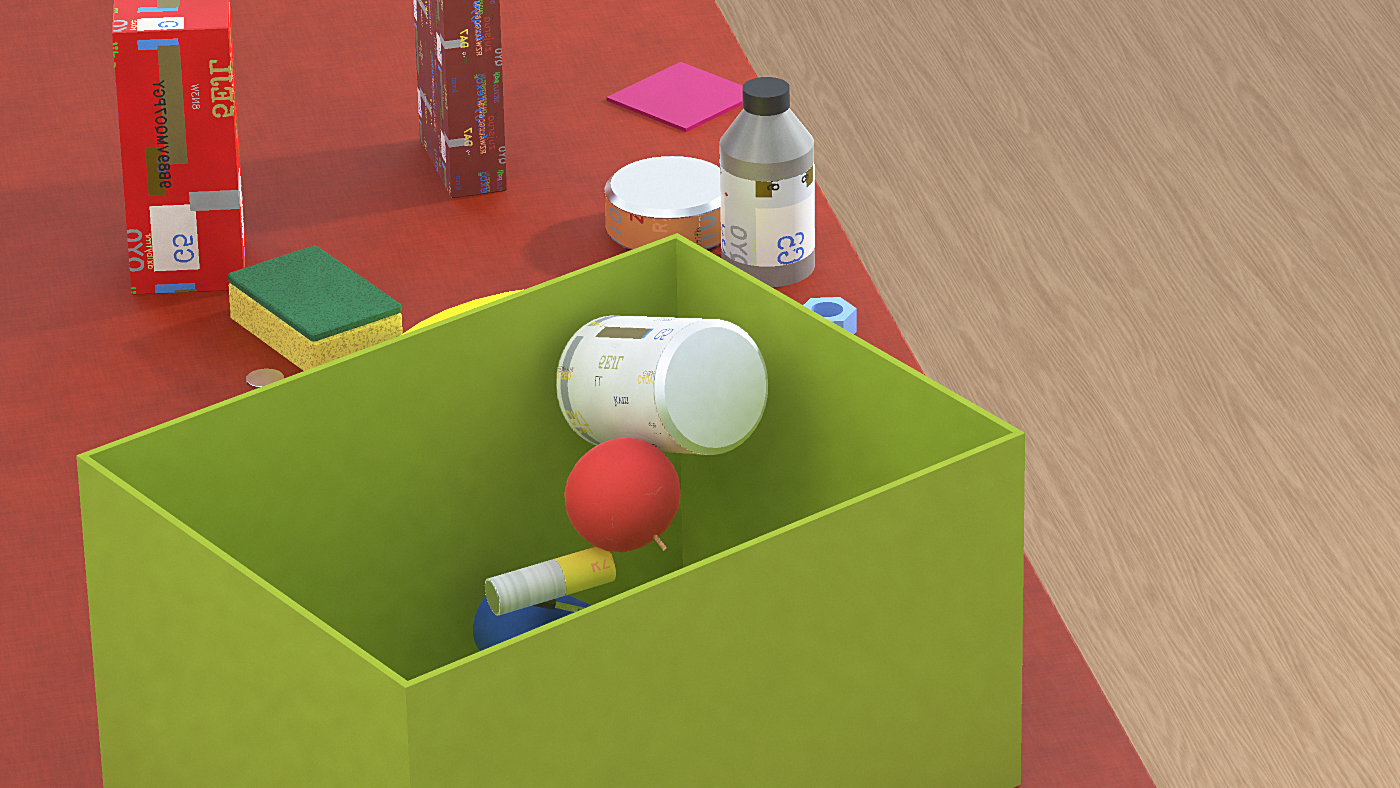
Question: Check if the battery at (549, 580) is closer to camera than the bottle at (768, 187). Reply YES or NO.
Answer: YES.

Question: Distance of the sponge at (312, 307) from the lens? Reply in plain English.
Answer: Around 3.48 m.

Question: What's the distance to the coin at (263, 377) from the camera position? Reply in plain English.
Answer: I'd say 3.46 m.

Question: between pixel (483, 787) and pixel (776, 243) which is further from camera
Reply in plain English.
Answer: Pixel (776, 243) is the farther one.

